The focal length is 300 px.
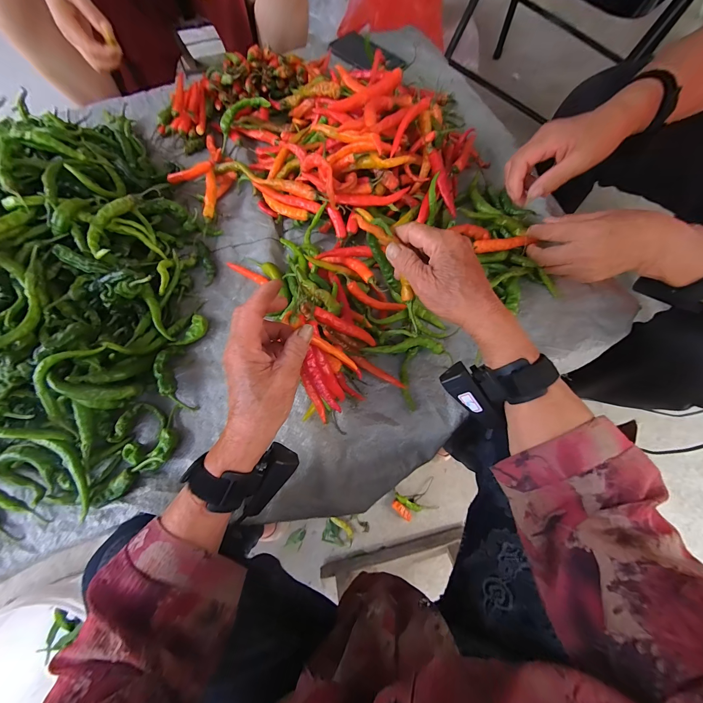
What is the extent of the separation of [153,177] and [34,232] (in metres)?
0.190

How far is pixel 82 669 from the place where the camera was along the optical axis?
20.4 cm

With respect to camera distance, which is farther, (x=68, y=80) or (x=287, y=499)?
(x=68, y=80)

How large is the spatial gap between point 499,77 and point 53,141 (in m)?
1.472

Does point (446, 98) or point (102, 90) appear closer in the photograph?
point (446, 98)

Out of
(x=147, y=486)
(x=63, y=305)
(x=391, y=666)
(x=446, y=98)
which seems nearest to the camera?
(x=391, y=666)

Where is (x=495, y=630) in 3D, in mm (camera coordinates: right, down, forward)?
(156, 302, 322)

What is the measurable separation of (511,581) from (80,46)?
0.911 metres

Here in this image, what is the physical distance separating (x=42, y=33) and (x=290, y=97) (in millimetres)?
449

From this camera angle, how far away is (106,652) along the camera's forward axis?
0.204m

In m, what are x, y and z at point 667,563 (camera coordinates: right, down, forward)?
(0.206, 0.138, 0.194)

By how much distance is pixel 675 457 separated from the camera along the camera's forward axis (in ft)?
2.628

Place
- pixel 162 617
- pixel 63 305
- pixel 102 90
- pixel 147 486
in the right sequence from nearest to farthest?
1. pixel 162 617
2. pixel 147 486
3. pixel 63 305
4. pixel 102 90

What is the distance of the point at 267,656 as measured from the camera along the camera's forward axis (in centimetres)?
29.4

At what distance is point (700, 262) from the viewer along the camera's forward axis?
32.0 centimetres

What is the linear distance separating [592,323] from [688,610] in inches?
13.41

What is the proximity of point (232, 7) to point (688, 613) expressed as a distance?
112.8 centimetres

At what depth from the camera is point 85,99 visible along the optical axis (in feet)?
2.043

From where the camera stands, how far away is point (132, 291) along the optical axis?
372 mm

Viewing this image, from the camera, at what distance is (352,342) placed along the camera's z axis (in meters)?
0.359

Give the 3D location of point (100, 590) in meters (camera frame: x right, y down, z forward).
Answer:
(-0.187, 0.178, 0.222)

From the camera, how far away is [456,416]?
1.154 feet

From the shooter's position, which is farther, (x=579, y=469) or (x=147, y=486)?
(x=147, y=486)
